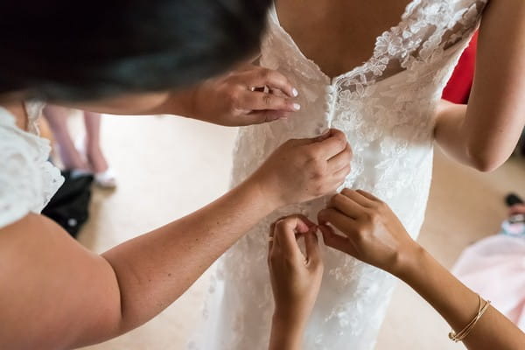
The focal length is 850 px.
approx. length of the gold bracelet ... 60 mm
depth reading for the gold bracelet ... 954 mm
